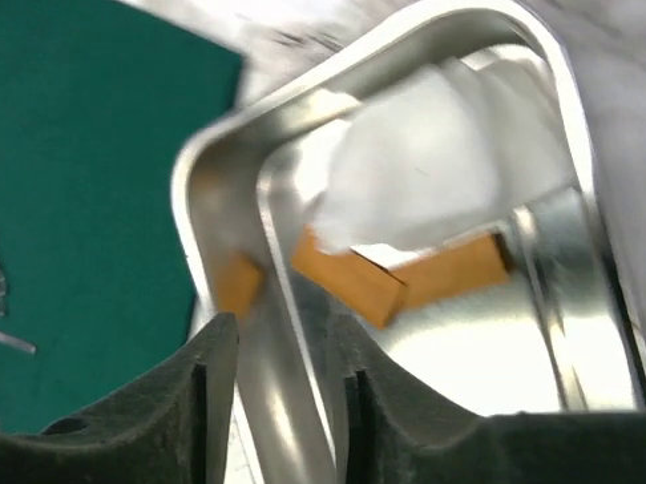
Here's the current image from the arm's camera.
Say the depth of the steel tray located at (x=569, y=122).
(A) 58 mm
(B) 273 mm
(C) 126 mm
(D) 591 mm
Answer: C
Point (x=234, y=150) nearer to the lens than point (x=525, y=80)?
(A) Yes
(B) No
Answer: B
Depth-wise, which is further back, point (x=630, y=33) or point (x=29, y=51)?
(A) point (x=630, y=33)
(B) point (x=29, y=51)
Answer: B
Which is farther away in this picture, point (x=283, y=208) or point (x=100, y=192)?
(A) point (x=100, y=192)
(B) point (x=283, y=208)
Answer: A
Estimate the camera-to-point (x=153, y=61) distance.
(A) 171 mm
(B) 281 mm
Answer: B
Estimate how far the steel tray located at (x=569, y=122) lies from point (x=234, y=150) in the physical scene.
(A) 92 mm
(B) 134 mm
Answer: B
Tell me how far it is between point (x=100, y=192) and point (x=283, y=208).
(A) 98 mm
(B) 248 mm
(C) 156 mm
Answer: C
